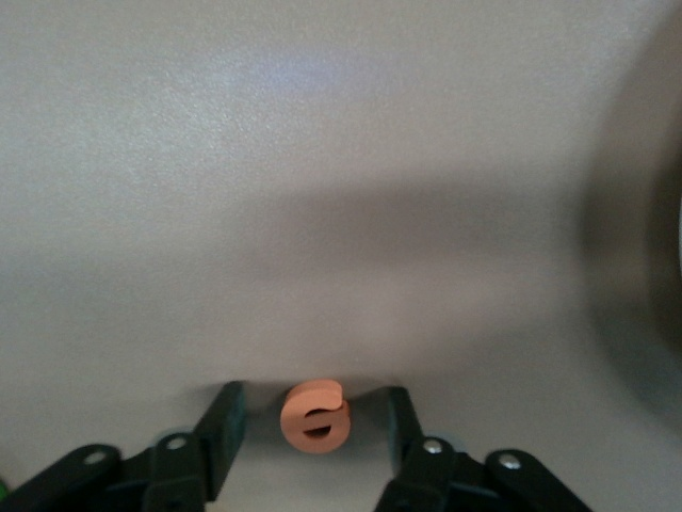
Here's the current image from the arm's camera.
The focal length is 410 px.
**Which one is farther, camera-wise: point 156,424 or point 568,239?**
point 156,424

**Taking 6 centimetres as the threshold, is point 59,25 beyond it from the camera? Return a boolean.**
true

**Report the depth value at point 429,89. [centimeters] Round it. Spell it out.**
thirteen centimetres

**How far does point 545,482 lie from the point of view of this shot? [centimeters] Round it. Spell it out.**
ten centimetres

**Looking at this photo, what's the depth of point 107,85? [centimeters] Round it. Spell it out.**
thirteen centimetres

